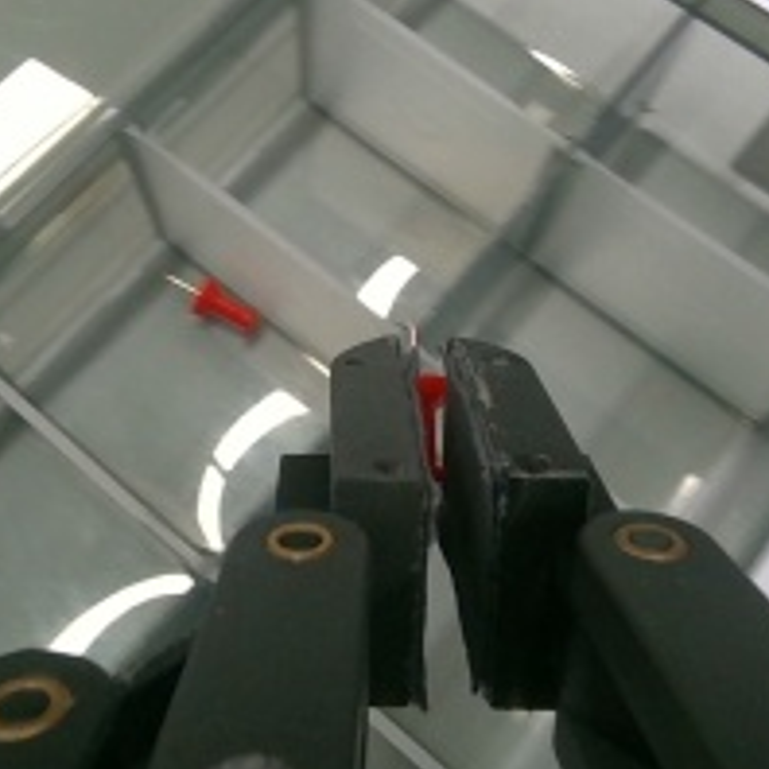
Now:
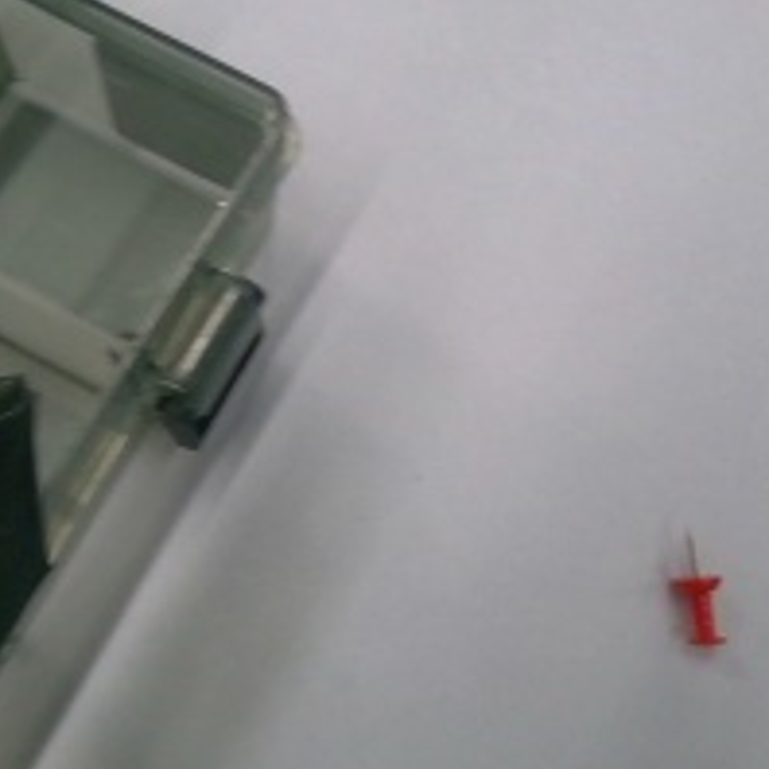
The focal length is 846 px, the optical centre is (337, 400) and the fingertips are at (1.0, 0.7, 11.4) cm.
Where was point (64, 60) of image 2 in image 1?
[730, 98]
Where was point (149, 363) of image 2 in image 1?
out of view
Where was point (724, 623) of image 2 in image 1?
out of view
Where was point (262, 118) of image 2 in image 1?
out of view
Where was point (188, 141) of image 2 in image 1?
out of view
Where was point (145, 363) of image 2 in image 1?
out of view
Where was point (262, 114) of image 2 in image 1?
out of view
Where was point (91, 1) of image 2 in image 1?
out of view
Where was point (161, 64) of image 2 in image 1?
out of view
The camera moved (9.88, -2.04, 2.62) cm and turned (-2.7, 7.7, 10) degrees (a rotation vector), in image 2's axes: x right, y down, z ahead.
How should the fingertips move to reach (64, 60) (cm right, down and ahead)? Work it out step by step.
In image 1: (730, 98)
Lens distortion: small
Without the rotation = (730, 98) rotated by (2.7, -7.7, -10) degrees = (547, 15)
Disparity in x = 547 − 64 = 483 px
Pixels from centre = 547 − 337 = 210 px
Depth = (focal length × move right − pixels from centre × move ahead) / disparity = (846 × 9.88 − 210 × 2.62) / 483 = (8358.48 − 550.2) / 483 = 7808.28 / 483 = 16.2 cm
Right of the camera = (x − centre x) × depth / focal length = (64 − 337) × 16.2 / 846 = -5.2 cm
Down from the camera = (y − centre y) × depth / focal length = (60 − 400) × 16.2 / 846 = -6.5 cm
Offset = (right, down, depth) − fingertips = (-5.2, -6.5, 16.2) − (1.0, 0.7, 11.4) = (-6.2, -7.2, 4.8) cm
Between the fingers? no
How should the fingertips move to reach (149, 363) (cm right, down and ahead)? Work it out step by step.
In image 1: out of view, so can't triangulate
Estimated depth ≈ 12.9 cm
Right of the camera = (x − centre x) × depth / focal length = (149 − 337) × 12.9 / 846 = -2.9 cm
Down from the camera = (y − centre y) × depth / focal length = (363 − 400) × 12.9 / 846 = -0.6 cm
Offset = (right, down, depth) − fingertips = (-2.9, -0.6, 12.9) − (1.0, 0.7, 11.4) = (-3.9, -1.3, 1.5) cm
Between the fingers? no
